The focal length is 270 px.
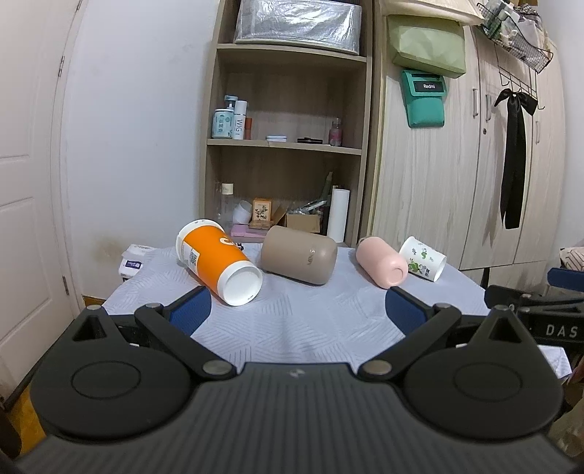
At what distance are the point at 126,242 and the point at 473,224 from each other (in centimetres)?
145.9

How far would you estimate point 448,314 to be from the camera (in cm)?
8.4

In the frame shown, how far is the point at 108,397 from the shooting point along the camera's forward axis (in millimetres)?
41

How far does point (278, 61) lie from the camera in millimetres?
788

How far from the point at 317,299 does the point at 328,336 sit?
3.36 inches

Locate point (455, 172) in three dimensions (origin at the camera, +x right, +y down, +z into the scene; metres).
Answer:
(0.514, -0.171, 0.755)

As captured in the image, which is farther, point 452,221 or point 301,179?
point 301,179

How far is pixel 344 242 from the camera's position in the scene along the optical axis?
0.91 metres

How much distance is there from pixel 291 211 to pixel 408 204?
1.369 feet

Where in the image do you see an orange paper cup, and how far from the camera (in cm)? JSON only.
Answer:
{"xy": [215, 261], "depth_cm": 33.2}

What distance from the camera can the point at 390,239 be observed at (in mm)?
787

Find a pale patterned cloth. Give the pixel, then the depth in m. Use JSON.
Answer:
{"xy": [292, 328], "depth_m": 0.295}

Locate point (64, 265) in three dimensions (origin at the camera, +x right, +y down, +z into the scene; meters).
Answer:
(-1.188, 0.208, 1.012)

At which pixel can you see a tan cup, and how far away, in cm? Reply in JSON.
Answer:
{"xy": [299, 254], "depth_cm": 39.1}

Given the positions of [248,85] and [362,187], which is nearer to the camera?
[362,187]

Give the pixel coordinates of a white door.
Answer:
(26, 182)

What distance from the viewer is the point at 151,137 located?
3.342ft

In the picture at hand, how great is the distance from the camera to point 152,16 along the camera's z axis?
2.804ft

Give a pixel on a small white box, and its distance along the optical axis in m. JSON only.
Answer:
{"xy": [133, 261], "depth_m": 0.865}

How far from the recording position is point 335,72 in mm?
857

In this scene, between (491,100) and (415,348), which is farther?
(491,100)

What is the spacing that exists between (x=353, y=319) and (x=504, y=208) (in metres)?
0.77

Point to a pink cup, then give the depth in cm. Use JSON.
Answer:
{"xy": [381, 261], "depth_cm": 40.5}
